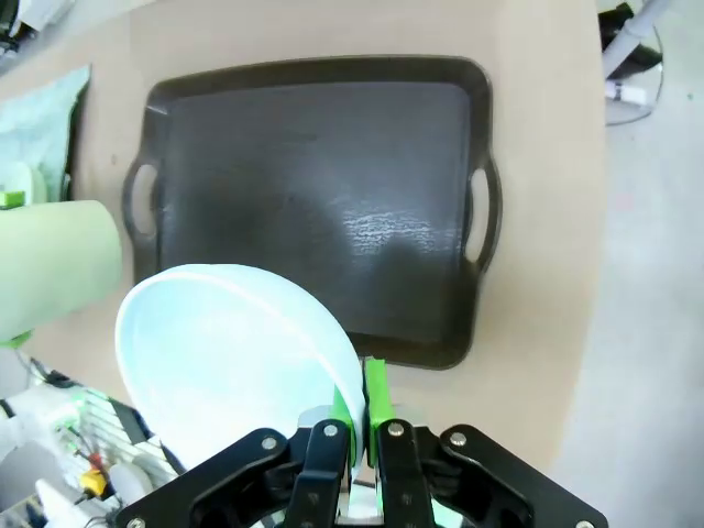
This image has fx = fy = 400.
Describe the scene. A gripper with black arms and green tips holds a pale bowl by its rim over a tan table. An empty dark tray with two handles lies on the table. A pale green cylindrical object is at the left, with assorted clutter below it.
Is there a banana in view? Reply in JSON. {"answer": "no"}
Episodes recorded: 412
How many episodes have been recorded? 412 episodes
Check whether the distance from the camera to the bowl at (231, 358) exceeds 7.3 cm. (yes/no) yes
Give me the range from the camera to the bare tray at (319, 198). approximately 39.2 cm
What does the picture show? A gripper is holding a pale bowl near an empty dark tray on a tan table.
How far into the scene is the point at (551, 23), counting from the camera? approximately 31.3 cm
